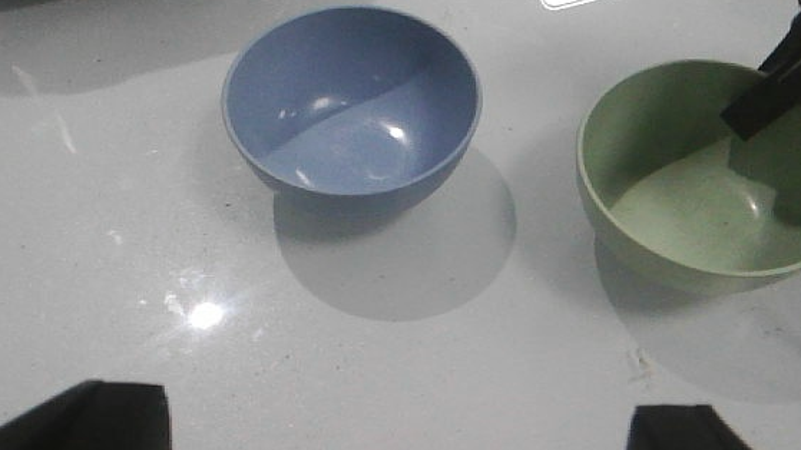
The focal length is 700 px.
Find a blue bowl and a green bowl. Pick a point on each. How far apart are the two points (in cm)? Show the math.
Blue bowl: at (350, 105), depth: about 42.9 cm
Green bowl: at (707, 212), depth: about 39.5 cm
Difference across the image: about 21.4 cm
Depth difference = 42.9 - 39.5 = 3.4 cm
Distance = sqrt(difference across the image^2 + depth difference^2) = sqrt(21.4^2 + 3.4^2) = 21.7 cm
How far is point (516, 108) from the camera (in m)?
0.44
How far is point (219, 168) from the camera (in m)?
0.41
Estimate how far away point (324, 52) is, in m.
0.41
